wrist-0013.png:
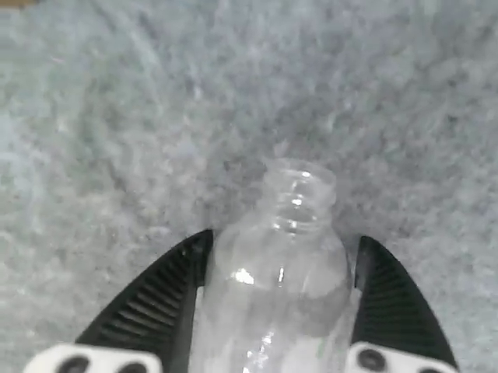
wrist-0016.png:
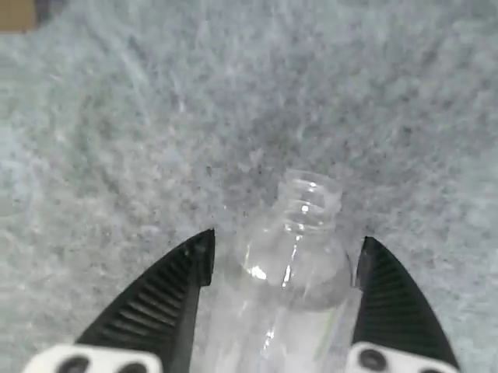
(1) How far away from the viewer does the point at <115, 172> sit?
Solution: The point at <115, 172> has a depth from the camera of 4.9 inches.
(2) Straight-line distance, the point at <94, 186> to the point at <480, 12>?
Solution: The actual distance between the point at <94, 186> and the point at <480, 12> is close to 5.5 inches.
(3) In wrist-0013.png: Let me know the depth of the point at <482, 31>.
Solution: The point at <482, 31> appears at a camera distance of 3.8 inches.
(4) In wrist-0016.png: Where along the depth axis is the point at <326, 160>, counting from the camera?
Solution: The distance from the camera to the point at <326, 160> is 4.9 inches.
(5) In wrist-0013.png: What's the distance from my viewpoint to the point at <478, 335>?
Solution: The picture puts the point at <478, 335> at a depth of 5.5 inches.
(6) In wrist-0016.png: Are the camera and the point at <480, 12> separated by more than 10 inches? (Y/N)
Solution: N
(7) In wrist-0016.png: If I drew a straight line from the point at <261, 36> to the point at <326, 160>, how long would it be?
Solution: The distance separating the point at <261, 36> and the point at <326, 160> is roughly 1.8 inches.
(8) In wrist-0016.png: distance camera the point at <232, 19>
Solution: The range from the camera to the point at <232, 19> is 4.2 inches.
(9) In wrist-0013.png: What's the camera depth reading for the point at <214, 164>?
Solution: The picture puts the point at <214, 164> at a depth of 4.4 inches.
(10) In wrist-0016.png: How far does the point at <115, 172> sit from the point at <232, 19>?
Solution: The distance from the point at <232, 19> to the point at <115, 172> is 2.5 inches.
